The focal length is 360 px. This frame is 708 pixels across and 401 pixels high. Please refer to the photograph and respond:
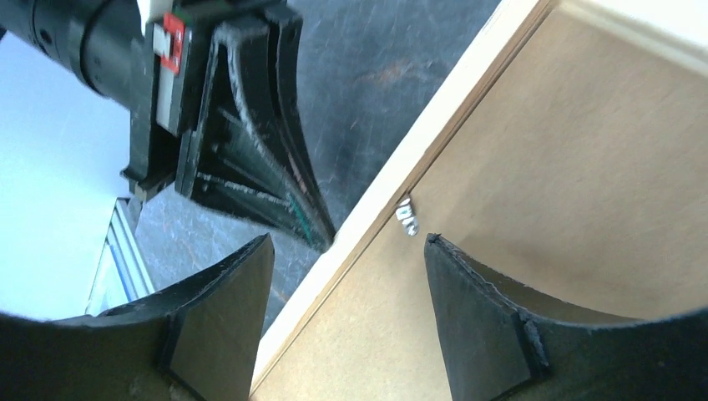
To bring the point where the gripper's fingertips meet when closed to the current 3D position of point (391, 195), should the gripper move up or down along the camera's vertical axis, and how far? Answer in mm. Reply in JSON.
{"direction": "up", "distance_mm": 20}

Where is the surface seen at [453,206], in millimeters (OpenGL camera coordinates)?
(47, -2, -166)

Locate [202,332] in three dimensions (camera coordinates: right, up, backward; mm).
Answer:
(-33, -29, -79)

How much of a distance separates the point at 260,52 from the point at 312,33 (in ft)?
0.419

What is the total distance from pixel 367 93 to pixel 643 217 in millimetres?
148

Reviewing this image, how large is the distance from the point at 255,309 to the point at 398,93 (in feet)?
0.457

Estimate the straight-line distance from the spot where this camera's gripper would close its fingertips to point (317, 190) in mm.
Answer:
52

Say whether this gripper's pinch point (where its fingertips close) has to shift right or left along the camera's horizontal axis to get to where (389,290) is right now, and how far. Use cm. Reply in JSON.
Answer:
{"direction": "right", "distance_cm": 2.1}

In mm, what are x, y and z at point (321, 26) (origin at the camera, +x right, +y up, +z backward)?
(-21, 120, -246)

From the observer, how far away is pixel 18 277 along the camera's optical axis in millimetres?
502

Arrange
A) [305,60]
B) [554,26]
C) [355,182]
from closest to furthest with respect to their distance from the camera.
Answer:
1. [554,26]
2. [355,182]
3. [305,60]

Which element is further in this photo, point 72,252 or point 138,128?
point 72,252

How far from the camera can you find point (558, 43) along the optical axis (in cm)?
14.0

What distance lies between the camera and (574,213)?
0.440ft

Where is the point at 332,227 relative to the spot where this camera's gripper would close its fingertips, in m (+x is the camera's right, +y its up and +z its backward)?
(-0.009, 0.002, -0.051)

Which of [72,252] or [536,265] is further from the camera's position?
[72,252]

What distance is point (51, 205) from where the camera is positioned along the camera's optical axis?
47.4 cm

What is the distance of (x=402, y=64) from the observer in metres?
0.201

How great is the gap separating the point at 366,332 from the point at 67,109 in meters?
0.448

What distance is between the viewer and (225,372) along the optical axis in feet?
0.304

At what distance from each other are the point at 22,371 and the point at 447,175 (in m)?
0.155

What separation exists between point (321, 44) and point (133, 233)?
15.10 inches

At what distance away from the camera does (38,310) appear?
0.549 m

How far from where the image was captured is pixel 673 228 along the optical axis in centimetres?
11.7

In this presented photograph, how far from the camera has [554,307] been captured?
75 millimetres

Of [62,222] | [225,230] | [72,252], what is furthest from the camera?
[72,252]
